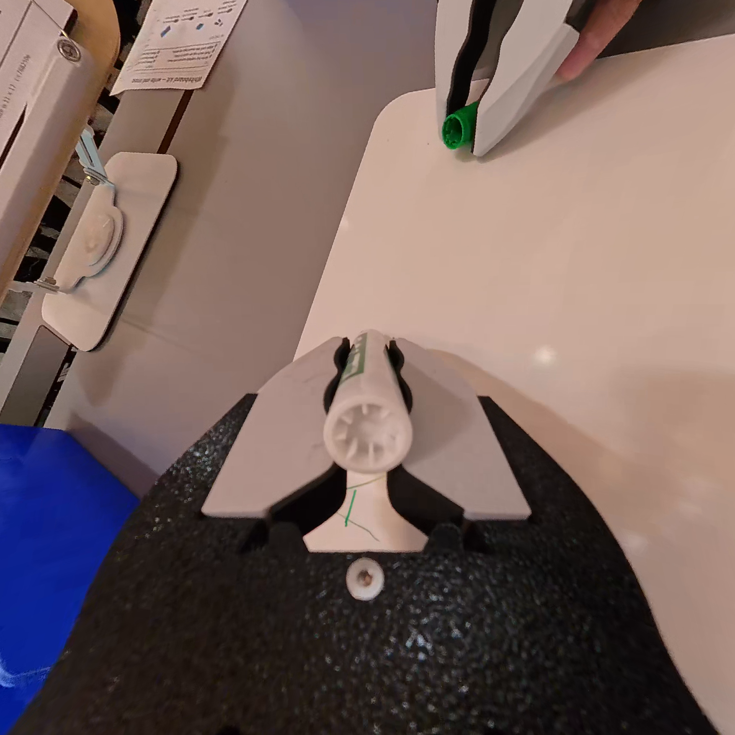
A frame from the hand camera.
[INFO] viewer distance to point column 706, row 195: 13.1 cm
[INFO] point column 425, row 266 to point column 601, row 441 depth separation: 5.1 cm
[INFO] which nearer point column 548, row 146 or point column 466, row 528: Point column 466, row 528
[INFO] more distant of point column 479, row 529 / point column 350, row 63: Point column 350, row 63
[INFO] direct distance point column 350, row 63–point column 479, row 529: 33.0 cm
